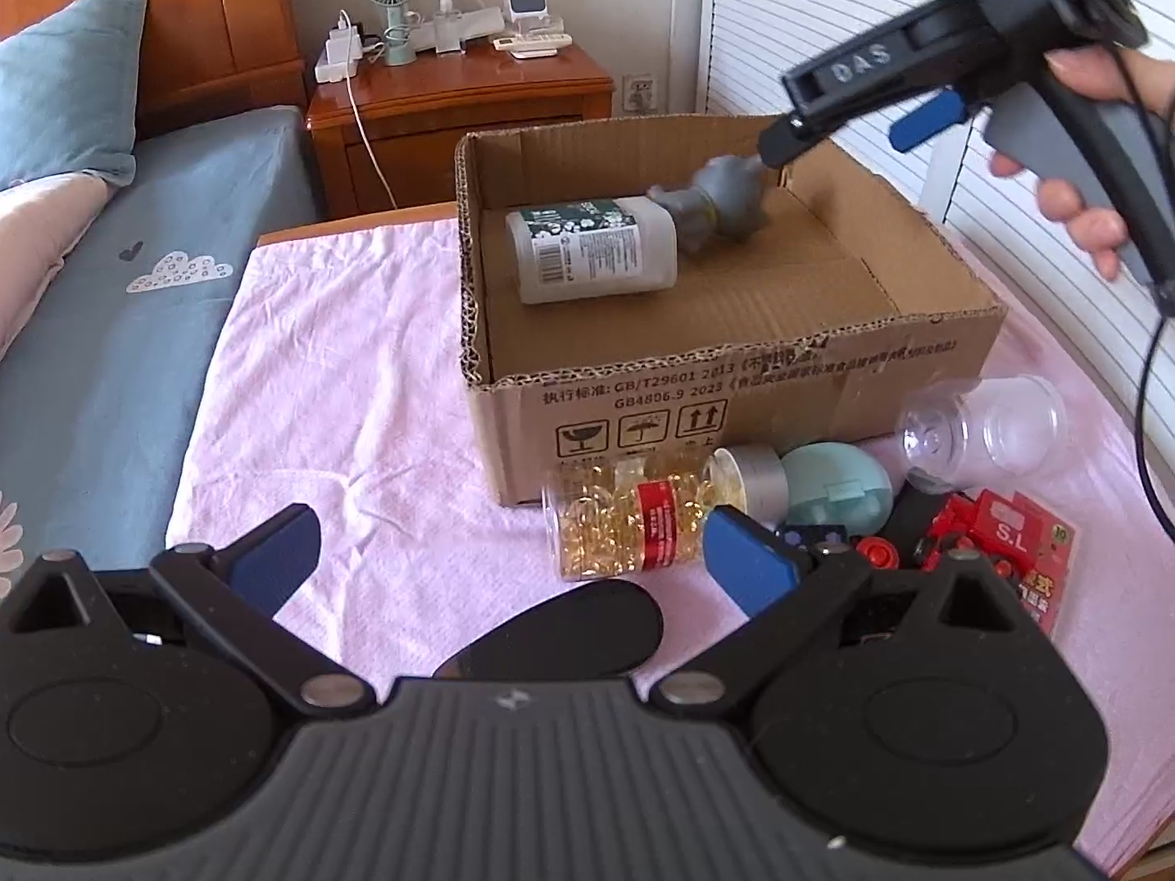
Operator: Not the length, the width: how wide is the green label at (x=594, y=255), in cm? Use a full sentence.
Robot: The breadth of the green label at (x=594, y=255) is about 5.5 cm.
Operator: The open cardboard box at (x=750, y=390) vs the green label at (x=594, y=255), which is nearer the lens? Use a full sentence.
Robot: Between the green label at (x=594, y=255) and the open cardboard box at (x=750, y=390), the nearer to the camera turns out to be the open cardboard box.
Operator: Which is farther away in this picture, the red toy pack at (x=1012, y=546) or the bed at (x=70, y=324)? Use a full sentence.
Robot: Seen from the camera, of the red toy pack at (x=1012, y=546) and the bed at (x=70, y=324) the further one is the bed.
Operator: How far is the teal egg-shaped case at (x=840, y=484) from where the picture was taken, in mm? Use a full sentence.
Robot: The teal egg-shaped case at (x=840, y=484) lies at roughly 226 mm from the camera.
